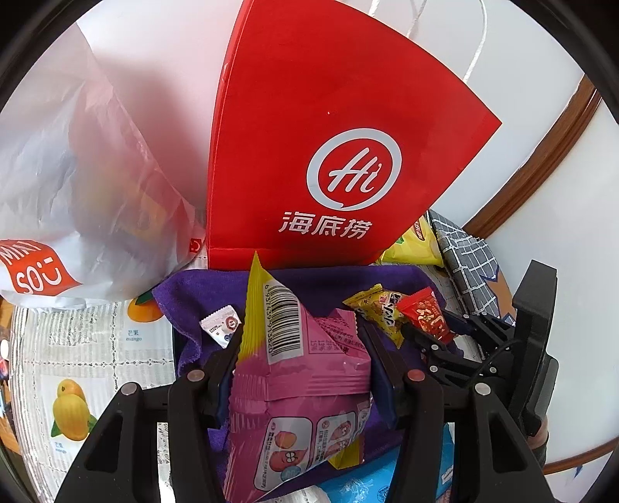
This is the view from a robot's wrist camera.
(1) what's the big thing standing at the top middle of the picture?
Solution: it's a paper shopping bag with a round "hi" logo and chinese characters on it.
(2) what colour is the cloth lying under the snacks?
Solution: the cloth is dark purple.
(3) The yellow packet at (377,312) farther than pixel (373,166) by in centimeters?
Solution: 9.2 centimeters.
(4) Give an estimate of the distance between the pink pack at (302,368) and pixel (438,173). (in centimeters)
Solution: 21.1 centimeters.
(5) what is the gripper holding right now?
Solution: it's holding a snack packet with a barcode near its top.
